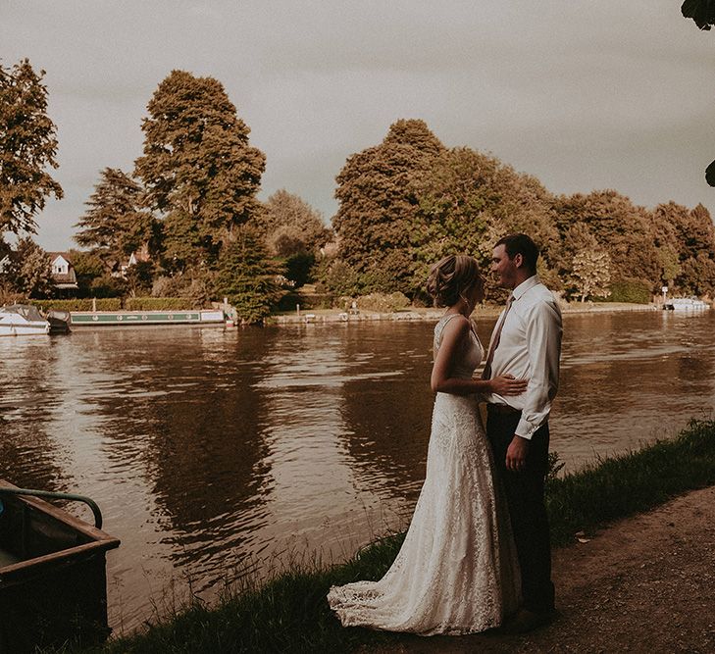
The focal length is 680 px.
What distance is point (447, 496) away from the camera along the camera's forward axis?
3.97 meters

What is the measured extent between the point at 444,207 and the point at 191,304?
22.5 m

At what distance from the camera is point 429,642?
393 centimetres

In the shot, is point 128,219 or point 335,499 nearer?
point 335,499

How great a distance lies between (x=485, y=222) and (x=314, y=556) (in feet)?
171

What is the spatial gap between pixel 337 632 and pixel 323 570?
5.79 ft

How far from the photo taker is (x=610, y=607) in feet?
13.9

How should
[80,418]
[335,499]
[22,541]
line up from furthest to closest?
[80,418]
[335,499]
[22,541]

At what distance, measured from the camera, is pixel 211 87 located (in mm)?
54188

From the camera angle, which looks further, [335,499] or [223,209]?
[223,209]

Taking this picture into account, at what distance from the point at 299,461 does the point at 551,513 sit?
21.2 feet

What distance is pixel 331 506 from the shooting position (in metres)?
9.34

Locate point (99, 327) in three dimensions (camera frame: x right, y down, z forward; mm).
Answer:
(-18454, 70, 48562)

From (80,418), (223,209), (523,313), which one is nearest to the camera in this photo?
(523,313)

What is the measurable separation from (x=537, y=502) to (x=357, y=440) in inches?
371

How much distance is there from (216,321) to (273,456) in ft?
122

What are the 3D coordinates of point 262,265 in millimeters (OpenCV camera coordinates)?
(-6898, -4480, 49219)

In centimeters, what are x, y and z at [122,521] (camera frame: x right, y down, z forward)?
(-311, 257, 898)

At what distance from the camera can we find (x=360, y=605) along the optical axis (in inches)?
166

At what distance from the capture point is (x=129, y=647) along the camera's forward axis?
4.31 metres

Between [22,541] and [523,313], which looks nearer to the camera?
[523,313]

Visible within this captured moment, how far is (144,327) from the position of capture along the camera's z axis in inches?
1939

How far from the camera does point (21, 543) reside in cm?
573
